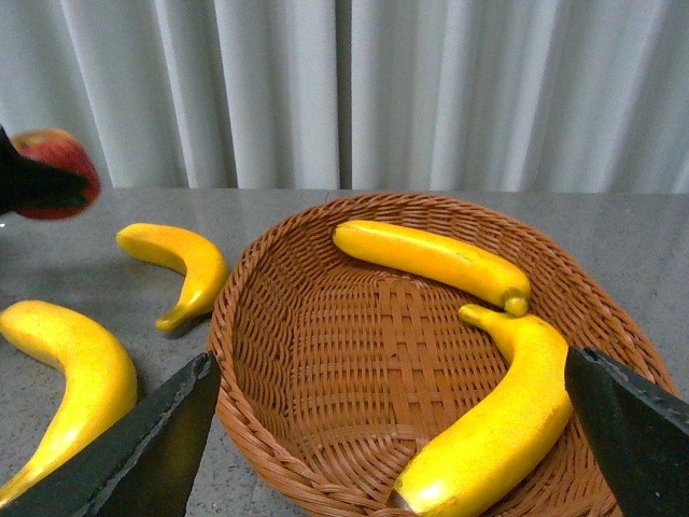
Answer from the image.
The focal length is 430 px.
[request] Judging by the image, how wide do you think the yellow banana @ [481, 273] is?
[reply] My estimate is 3.8 cm.
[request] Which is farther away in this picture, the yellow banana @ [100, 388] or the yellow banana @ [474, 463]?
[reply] That would be the yellow banana @ [100, 388].
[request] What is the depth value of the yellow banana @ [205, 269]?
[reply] About 37.3 cm from the camera.
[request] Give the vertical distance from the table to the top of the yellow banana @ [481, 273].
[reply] It reaches 5.2 cm.
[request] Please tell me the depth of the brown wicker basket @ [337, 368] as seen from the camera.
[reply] Somewhere near 30.1 cm.
